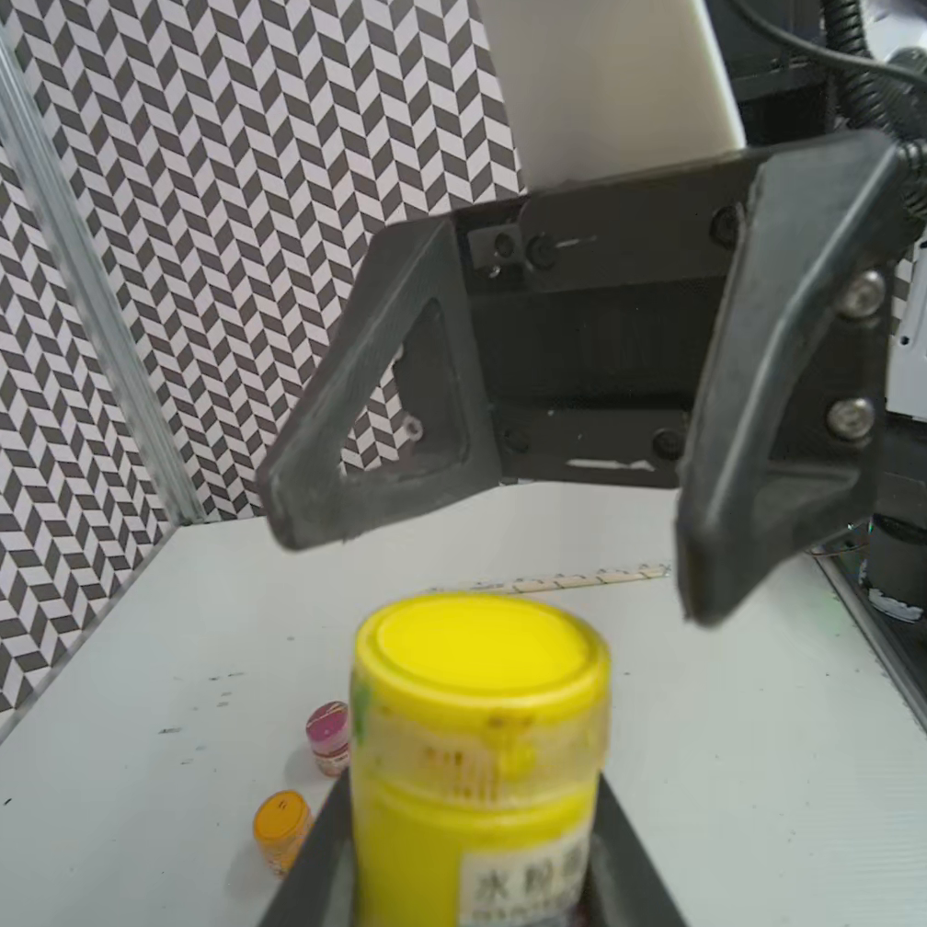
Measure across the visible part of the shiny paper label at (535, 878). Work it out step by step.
True size ≈ 1.4 cm
Endpoints: (459, 878), (584, 878)
Size in the image = 584 - 459 = 125 px
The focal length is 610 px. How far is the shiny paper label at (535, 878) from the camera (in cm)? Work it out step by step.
Distance = focal length * true size / size in the image = 610 * 1.4 / 125 = 6.8 cm
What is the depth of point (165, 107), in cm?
64.8
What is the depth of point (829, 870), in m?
0.320
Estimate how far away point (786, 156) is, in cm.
11.0
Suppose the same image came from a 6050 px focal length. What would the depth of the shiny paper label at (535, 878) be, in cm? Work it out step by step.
Distance = focal length * true size / size in the image = 6050 * 1.4 / 125 = 67.8 cm
